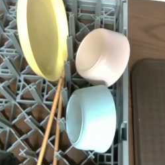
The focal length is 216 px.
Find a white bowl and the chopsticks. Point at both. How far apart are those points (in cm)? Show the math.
White bowl: at (101, 56), depth ≈ 37.4 cm
Chopsticks: at (57, 136), depth ≈ 40.2 cm
Offset in the image plane ≈ 16.6 cm
Depth offset = 40.2 - 37.4 = 2.8 cm
Distance = √(offset in the image plane² + depth offset²) = √(16.6² + 2.8²) = 16.8 cm
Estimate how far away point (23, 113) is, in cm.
41.5
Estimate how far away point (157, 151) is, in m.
0.447
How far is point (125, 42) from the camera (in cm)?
39.7
